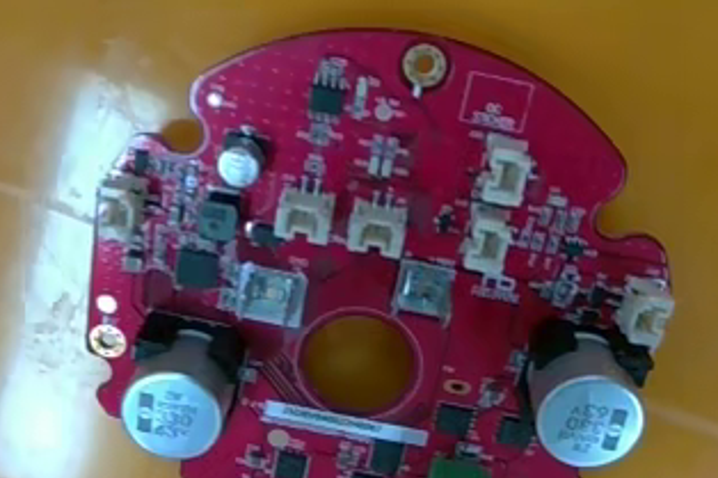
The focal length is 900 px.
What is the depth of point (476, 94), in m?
0.129
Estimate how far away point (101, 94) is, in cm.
14.8
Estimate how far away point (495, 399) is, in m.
0.148
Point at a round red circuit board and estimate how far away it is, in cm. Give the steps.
Pixel: (367, 303)
Edge pixels: (97, 190), (645, 382)
Apparent size = √((645 − 97)² + (382 − 190)²) = 581 px
Real size ≈ 8.8 cm
Depth = focal length × real size / apparent size = 900 × 8.8 / 581 = 13.6 cm
